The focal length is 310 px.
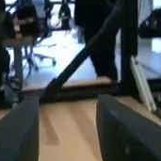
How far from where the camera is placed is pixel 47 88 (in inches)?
32.05

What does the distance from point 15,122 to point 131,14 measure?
0.746 metres

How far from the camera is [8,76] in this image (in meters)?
0.781

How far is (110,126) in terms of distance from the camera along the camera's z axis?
93 millimetres

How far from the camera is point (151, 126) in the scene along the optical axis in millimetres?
84

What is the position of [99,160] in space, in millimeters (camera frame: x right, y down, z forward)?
(30, 137, 547)

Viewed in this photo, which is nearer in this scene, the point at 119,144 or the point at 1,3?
the point at 119,144

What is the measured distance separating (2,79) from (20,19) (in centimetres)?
20.8

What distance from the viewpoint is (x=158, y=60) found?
4053 millimetres

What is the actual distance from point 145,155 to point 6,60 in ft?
2.280

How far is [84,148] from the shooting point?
586mm

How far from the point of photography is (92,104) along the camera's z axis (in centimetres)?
80.4

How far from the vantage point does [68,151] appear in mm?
574

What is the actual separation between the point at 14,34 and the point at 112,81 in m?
0.402

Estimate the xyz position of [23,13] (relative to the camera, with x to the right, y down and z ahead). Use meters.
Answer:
(-0.119, -0.138, 0.612)

